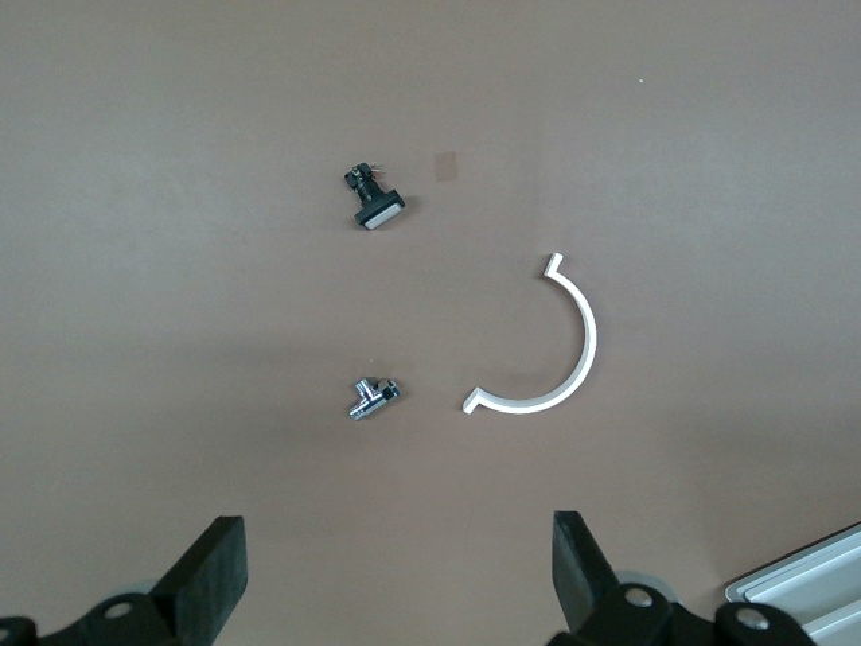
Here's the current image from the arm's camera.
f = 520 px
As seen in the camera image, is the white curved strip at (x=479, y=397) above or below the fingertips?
Above.
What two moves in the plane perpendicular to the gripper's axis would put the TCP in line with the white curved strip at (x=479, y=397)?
Right by 5.8 cm / down by 4.7 cm.
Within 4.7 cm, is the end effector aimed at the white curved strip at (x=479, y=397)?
No.
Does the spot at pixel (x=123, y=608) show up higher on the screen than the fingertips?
No.
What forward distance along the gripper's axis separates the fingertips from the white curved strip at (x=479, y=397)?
39.7 cm.
